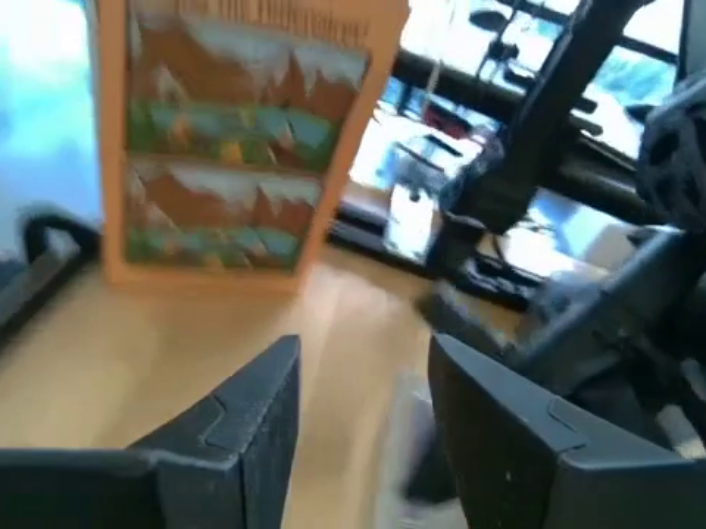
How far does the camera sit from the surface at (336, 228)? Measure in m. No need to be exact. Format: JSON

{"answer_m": 0.59}

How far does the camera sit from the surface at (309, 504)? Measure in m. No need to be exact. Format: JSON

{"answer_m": 0.35}

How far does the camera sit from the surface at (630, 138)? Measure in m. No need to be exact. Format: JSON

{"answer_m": 0.96}

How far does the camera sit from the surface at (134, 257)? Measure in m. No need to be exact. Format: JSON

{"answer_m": 0.41}

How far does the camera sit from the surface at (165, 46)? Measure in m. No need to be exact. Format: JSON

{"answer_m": 0.30}

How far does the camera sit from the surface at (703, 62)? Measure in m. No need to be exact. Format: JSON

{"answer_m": 0.27}

